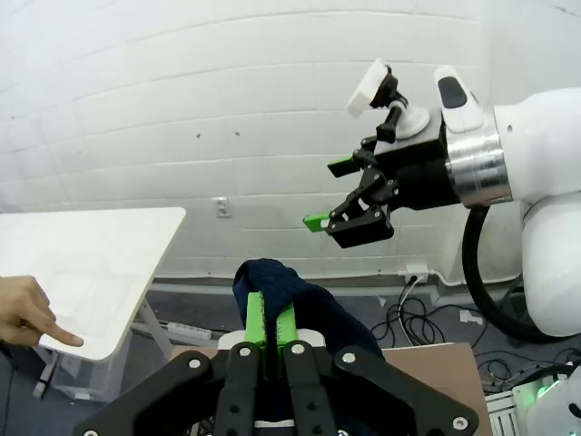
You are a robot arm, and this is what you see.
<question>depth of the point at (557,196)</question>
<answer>About 21.8 centimetres from the camera.</answer>
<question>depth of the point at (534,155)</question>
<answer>About 20.9 centimetres from the camera.</answer>
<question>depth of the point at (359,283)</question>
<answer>About 183.7 centimetres from the camera.</answer>
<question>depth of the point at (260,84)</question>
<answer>About 123.8 centimetres from the camera.</answer>
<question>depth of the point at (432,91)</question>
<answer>About 117.8 centimetres from the camera.</answer>
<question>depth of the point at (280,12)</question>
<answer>About 105.6 centimetres from the camera.</answer>
